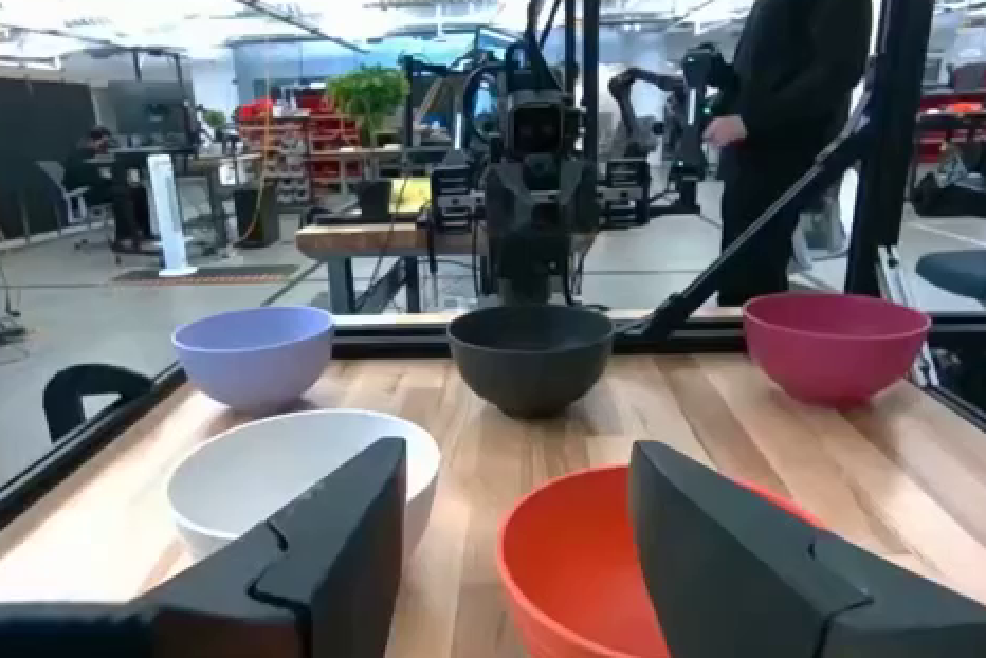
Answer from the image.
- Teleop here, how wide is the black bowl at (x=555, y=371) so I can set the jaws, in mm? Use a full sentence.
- The black bowl at (x=555, y=371) is approximately 126 mm in width.
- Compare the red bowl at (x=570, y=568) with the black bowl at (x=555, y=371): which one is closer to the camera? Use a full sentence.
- Depth-wise, of the red bowl at (x=570, y=568) and the black bowl at (x=555, y=371), the nearer is the red bowl.
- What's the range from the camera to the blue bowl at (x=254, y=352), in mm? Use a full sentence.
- Seen from the camera, the blue bowl at (x=254, y=352) lies at a depth of 590 mm.
